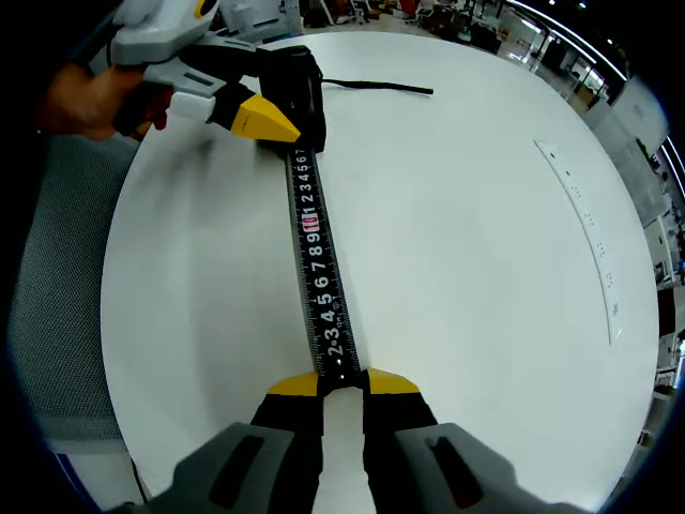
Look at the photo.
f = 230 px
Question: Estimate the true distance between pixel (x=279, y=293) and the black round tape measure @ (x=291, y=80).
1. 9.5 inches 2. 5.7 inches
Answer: 2

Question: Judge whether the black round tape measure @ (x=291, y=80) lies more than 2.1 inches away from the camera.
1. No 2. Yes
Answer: 2

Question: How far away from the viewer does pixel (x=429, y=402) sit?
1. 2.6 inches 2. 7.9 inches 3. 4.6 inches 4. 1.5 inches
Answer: 3

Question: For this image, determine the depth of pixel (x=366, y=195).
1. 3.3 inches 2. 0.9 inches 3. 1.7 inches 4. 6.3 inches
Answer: 4

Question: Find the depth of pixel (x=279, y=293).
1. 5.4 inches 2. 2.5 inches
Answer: 1

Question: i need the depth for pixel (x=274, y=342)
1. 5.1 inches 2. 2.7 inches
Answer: 1

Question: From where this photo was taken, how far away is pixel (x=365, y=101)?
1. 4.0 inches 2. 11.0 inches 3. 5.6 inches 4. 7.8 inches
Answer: 4

